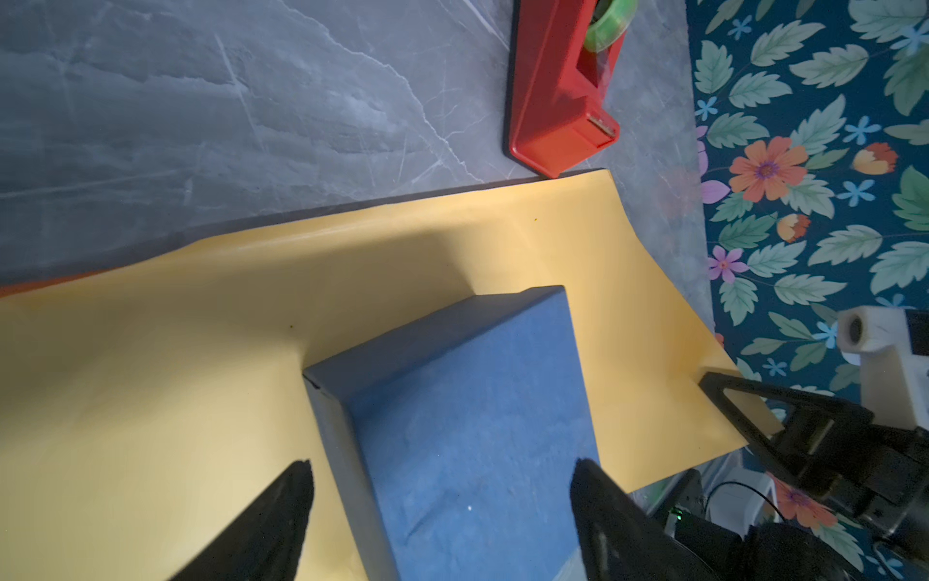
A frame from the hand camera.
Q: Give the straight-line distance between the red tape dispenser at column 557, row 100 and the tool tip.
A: approx. 23.4 cm
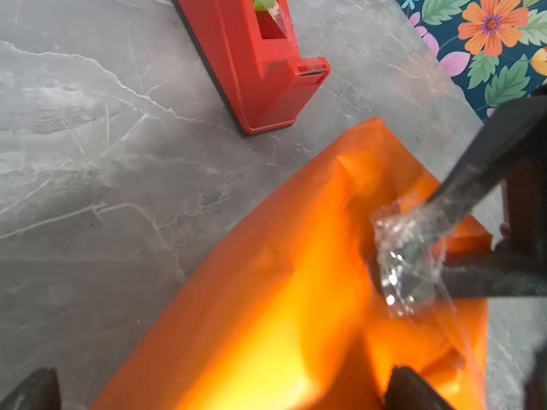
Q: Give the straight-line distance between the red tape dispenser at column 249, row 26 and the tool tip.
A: approx. 23.5 cm
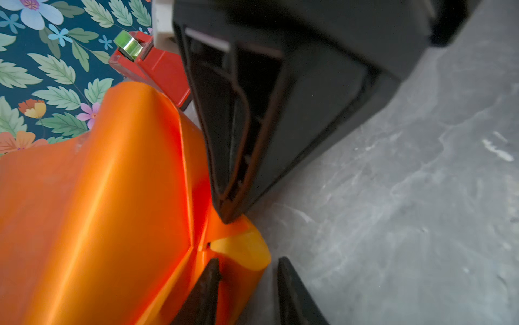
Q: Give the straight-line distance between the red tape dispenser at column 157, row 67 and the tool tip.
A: approx. 21.3 cm
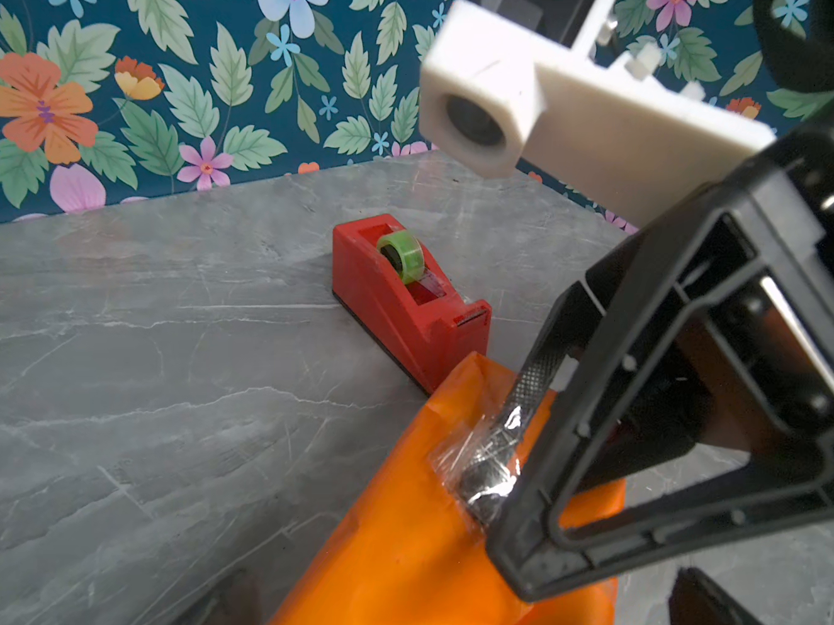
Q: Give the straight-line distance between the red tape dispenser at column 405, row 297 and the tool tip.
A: approx. 25.0 cm
